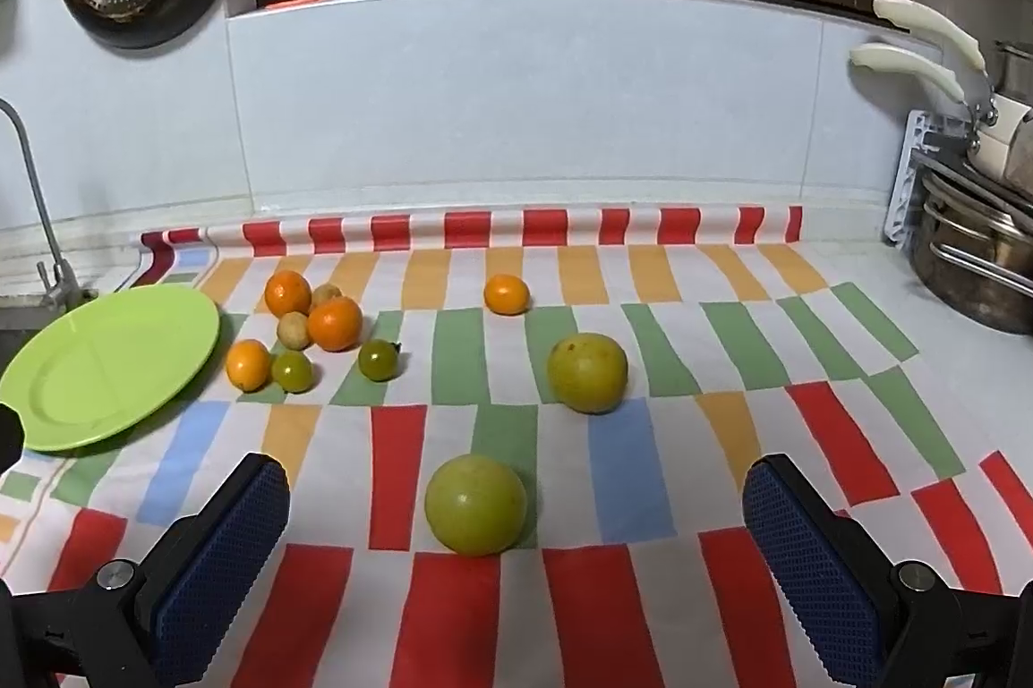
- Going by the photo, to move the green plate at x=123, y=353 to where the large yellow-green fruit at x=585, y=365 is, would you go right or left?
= right
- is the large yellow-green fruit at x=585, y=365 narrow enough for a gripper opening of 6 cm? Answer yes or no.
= Yes
